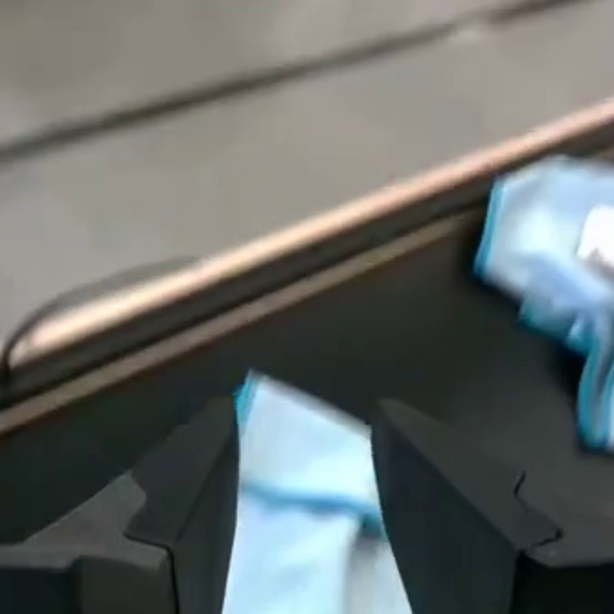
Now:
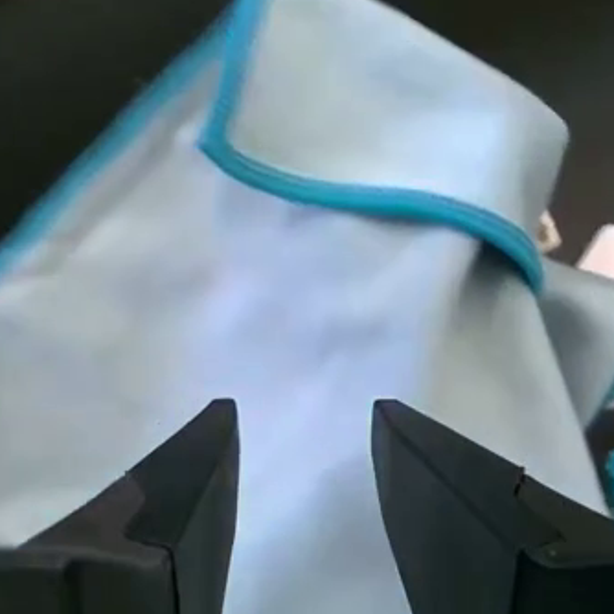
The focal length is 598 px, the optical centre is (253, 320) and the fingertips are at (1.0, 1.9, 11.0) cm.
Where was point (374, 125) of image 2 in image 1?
[306, 455]
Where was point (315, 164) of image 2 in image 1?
[281, 477]
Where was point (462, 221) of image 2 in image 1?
[354, 506]
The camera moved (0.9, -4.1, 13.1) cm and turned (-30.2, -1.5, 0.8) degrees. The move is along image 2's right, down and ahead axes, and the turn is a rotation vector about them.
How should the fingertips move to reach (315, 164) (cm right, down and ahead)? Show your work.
In image 1: (281, 477)
Lens distortion: small, but there's too little parallax to triangulate reliably
Depth by eye: about 15.8 cm
Right of the camera = (x - centre x) * depth / focal length = (315 - 253) * 15.8 / 598 = 1.6 cm
Down from the camera = (y - centre y) * depth / focal length = (164 - 320) * 15.8 / 598 = -4.1 cm
Offset = (right, down, depth) - fingertips = (1.6, -4.1, 15.8) - (1.0, 1.9, 11.0) = (0.6, -6.0, 4.8) cm
Is that point where the fingertips would close? no
